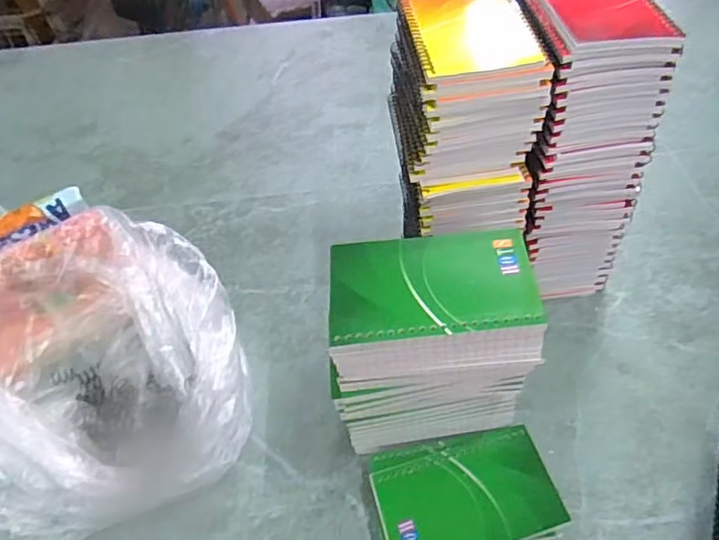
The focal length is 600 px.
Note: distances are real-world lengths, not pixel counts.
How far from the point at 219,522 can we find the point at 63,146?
655mm

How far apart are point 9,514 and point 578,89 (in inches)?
20.68

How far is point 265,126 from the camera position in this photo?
0.890m

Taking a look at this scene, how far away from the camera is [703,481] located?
0.468 m

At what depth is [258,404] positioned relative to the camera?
0.575m

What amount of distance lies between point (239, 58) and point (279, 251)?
498mm

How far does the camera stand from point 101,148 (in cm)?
91.1

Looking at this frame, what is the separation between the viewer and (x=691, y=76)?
34.55 inches

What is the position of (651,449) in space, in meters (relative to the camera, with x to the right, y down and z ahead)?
(0.246, 0.149, 0.497)

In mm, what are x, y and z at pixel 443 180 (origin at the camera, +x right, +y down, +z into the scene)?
(68, -72, 473)

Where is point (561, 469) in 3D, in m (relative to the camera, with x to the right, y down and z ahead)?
(0.167, 0.162, 0.495)

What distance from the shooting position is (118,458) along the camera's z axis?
54.4 centimetres

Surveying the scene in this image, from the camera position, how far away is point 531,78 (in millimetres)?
400

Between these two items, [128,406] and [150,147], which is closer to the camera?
[128,406]

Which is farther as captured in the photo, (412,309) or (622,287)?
(622,287)

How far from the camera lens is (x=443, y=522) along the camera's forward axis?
45.3 centimetres

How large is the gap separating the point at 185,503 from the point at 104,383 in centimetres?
14.7

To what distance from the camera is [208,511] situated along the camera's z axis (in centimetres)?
50.8

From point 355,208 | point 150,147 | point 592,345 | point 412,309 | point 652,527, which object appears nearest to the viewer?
point 412,309

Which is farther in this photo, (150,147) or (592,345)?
(150,147)

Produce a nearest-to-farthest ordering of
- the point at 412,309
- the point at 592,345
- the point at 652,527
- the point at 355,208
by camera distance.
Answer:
the point at 412,309 → the point at 652,527 → the point at 592,345 → the point at 355,208

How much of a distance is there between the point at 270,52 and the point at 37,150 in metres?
0.398

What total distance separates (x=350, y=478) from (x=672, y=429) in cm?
27.6
